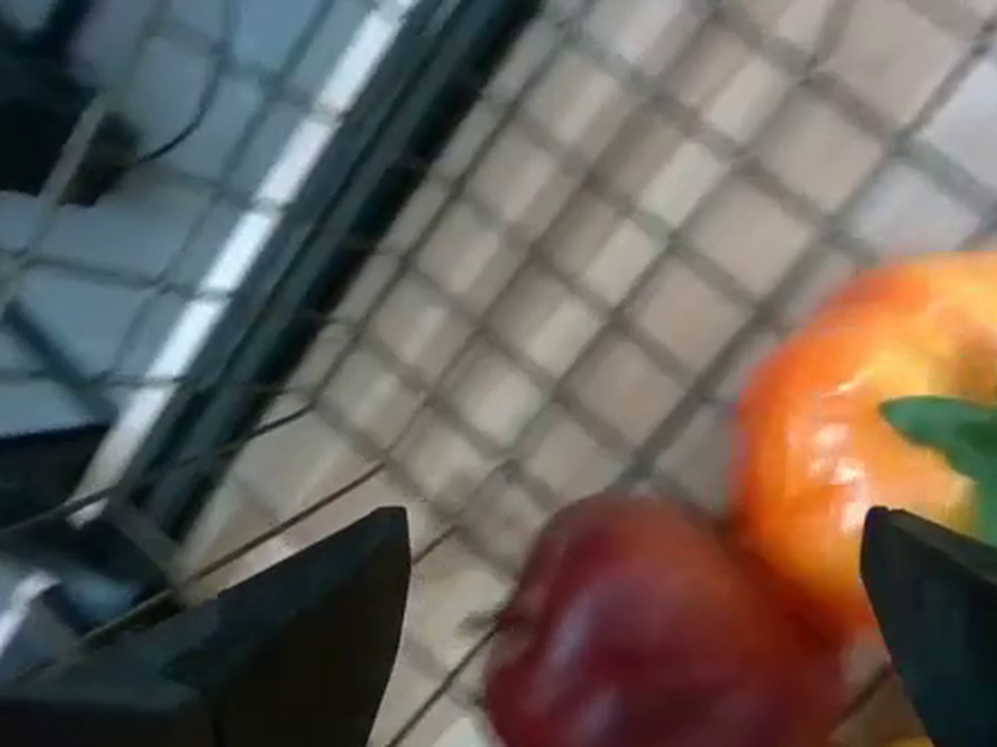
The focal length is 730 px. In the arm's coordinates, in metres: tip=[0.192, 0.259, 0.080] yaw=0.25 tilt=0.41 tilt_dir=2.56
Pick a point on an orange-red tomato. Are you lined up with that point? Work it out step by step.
Orange-red tomato: at (899, 337)
Going straight down, the gripper lands at: (706, 465)
Offset right in the picture ≈ 0.039 m
Offset up in the picture ≈ 0.031 m
Picture right, in the arm's axes = (cos(yaw), sin(yaw)) = (cos(0.25), sin(0.25)) = (0.969, 0.247)
Picture up, in the arm's axes = (-sin(yaw), cos(yaw)) = (-0.247, 0.969)
Move = offset right × picture right + offset up × picture up = 0.039 × (0.969, 0.247) + 0.031 × (-0.247, 0.969) = (0.030, 0.040) m
Target = tip + move = (0.192, 0.259) + (0.030, 0.040) = (0.222, 0.299) m
Length of the move = √(0.030² + 0.040²) = 0.050 m
Lined up (within 0.02 m)? 0.050 ≥ 0.02, so no
